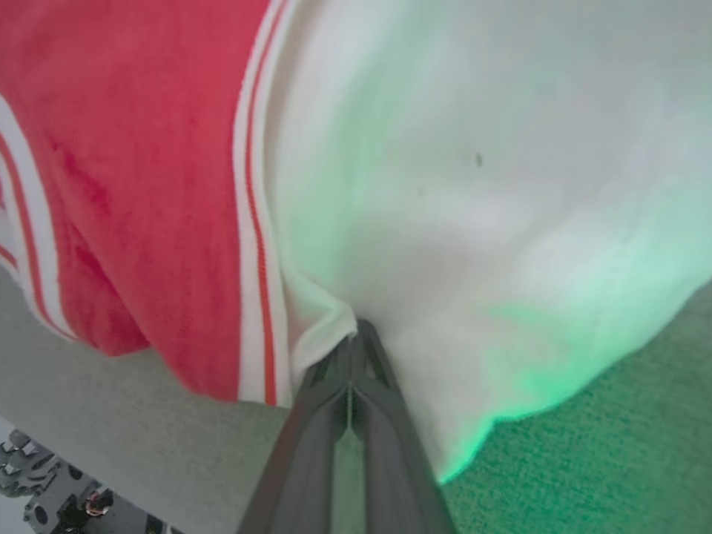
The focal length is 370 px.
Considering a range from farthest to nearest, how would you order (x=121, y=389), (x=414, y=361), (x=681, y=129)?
(x=121, y=389), (x=414, y=361), (x=681, y=129)

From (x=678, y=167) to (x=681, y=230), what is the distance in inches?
0.45

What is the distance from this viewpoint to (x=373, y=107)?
0.077m

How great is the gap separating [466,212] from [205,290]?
67 millimetres

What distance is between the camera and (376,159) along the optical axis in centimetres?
7.9

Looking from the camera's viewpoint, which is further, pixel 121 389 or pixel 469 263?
pixel 121 389

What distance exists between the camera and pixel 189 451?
12.1cm

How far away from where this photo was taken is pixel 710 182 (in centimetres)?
6.4

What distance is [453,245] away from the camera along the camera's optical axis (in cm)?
7.8

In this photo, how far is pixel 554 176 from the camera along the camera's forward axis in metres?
0.070

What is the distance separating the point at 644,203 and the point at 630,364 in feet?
0.117

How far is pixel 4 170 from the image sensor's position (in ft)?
0.343

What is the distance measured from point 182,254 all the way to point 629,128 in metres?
0.101

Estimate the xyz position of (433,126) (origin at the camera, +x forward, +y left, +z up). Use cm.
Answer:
(7.5, -1.6, 2.9)

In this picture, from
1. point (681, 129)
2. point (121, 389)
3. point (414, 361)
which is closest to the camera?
point (681, 129)

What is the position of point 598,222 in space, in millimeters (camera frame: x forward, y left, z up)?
(69, -45, 8)

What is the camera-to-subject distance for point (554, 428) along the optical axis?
87mm

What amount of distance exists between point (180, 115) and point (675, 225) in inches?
4.28

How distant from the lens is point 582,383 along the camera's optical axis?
0.266 ft

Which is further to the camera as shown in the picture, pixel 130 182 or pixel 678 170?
pixel 130 182

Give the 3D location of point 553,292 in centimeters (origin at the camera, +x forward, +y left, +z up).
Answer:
(7.3, -3.8, -0.5)

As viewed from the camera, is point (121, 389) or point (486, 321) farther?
point (121, 389)

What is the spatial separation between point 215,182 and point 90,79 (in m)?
0.048
